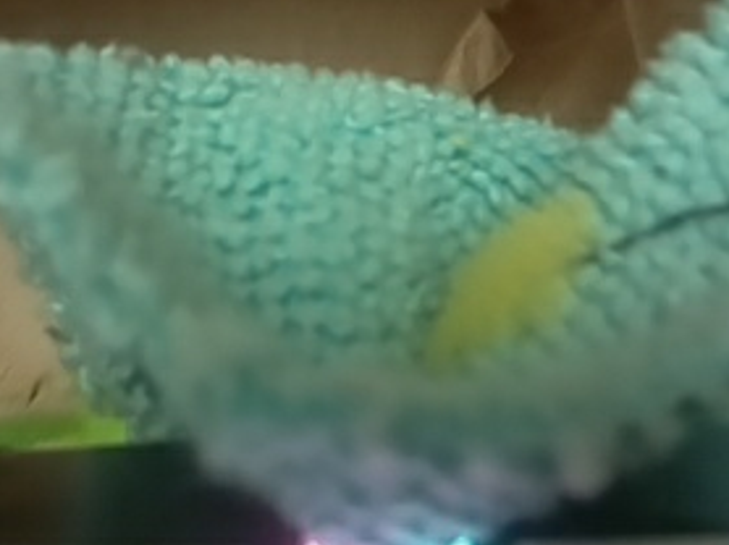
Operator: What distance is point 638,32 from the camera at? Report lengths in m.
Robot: About 0.174 metres.
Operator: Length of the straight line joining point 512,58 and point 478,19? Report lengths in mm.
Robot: About 10 millimetres.
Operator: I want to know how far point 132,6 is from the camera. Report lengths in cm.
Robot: About 16.3 centimetres.
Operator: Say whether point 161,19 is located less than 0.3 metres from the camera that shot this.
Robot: Yes.
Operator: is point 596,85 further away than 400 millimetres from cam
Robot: No.
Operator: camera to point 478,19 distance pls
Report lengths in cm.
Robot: About 17.0 centimetres.
